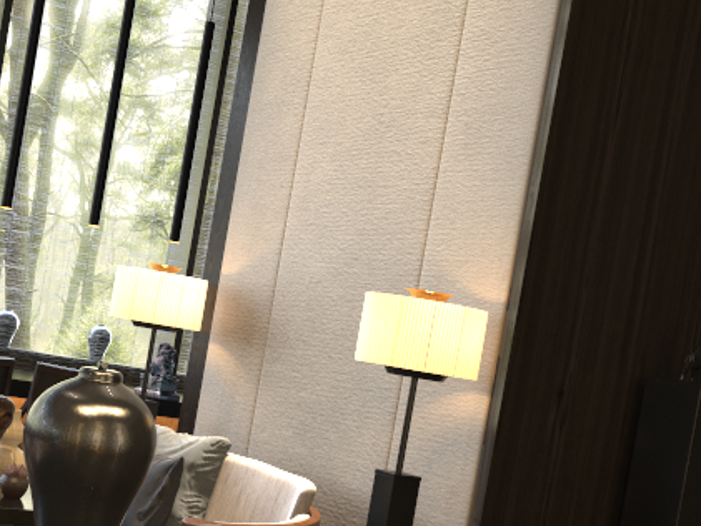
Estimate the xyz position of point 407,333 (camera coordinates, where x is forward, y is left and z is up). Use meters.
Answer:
(4.28, -0.16, -0.21)

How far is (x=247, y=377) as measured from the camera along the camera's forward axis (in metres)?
5.85

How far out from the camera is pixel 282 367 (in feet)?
18.5

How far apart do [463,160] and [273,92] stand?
4.59ft

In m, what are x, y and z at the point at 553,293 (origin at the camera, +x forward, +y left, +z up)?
(4.55, -0.62, -0.10)

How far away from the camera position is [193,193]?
32.4 ft

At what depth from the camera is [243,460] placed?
207 inches

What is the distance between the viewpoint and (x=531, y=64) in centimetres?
468

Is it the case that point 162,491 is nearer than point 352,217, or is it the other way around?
point 162,491

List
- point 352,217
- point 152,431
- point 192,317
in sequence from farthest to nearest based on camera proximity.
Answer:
point 192,317
point 352,217
point 152,431

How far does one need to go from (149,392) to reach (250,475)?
10.0ft

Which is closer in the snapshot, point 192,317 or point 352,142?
point 352,142

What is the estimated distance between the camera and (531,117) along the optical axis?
4636 millimetres

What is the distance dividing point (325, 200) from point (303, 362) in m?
0.61

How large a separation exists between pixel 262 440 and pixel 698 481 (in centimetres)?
182

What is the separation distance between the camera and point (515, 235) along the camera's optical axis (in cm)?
460

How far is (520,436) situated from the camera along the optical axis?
4512 mm

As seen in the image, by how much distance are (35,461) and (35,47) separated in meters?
4.99

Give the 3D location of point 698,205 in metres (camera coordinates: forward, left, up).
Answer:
(4.87, -1.13, 0.18)

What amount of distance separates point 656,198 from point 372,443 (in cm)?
125

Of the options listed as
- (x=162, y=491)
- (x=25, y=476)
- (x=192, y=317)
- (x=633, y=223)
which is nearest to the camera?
(x=25, y=476)

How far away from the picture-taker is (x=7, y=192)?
7884 mm

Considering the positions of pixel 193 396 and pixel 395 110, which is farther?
pixel 193 396
